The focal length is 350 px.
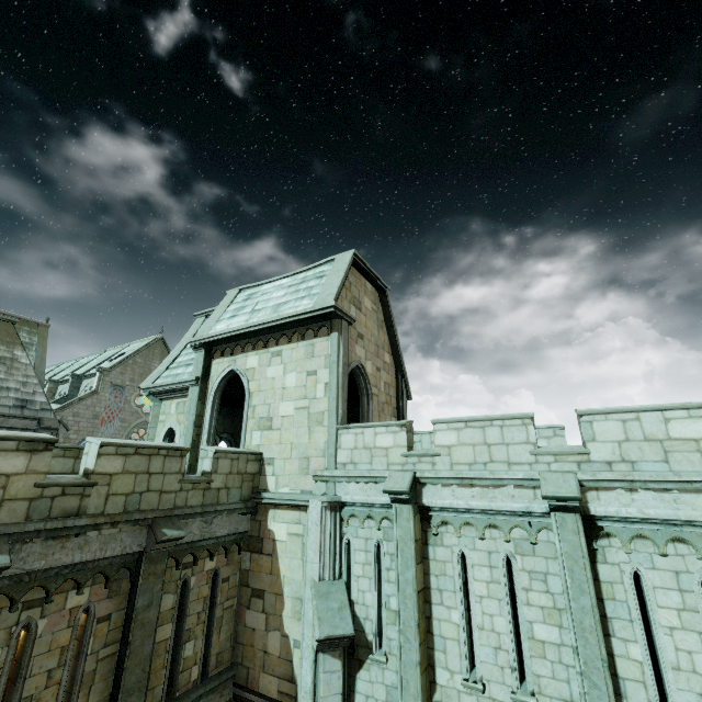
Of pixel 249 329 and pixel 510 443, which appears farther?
pixel 249 329

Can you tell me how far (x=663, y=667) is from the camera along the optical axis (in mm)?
6121

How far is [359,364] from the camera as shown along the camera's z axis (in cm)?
1286

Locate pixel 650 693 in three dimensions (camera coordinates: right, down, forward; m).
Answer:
(5.19, 5.93, 6.07)

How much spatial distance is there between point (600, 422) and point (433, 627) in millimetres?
5844

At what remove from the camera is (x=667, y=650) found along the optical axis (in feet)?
20.1

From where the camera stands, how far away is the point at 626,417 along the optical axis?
7145 mm

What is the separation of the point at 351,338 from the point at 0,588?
1005 cm

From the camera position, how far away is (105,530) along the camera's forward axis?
7.32m

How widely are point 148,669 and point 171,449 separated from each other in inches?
181

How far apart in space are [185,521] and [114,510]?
185 centimetres

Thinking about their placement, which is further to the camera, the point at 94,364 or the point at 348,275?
the point at 94,364

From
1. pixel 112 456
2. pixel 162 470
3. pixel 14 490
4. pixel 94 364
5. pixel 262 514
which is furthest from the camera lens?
pixel 94 364

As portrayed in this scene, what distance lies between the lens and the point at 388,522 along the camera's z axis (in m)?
9.09

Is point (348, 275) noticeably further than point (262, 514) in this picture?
Yes

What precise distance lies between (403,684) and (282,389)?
317 inches

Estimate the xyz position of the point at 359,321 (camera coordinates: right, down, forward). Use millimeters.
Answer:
(315, -1114, 13453)

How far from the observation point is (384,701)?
26.1 ft

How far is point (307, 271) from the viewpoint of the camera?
1402cm

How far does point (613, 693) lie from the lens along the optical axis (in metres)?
5.91

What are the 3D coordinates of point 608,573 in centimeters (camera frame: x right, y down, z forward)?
(497, 429, 678)

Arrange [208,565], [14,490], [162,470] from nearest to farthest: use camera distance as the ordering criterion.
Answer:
[14,490] < [162,470] < [208,565]

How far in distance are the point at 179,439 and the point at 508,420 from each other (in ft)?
39.1
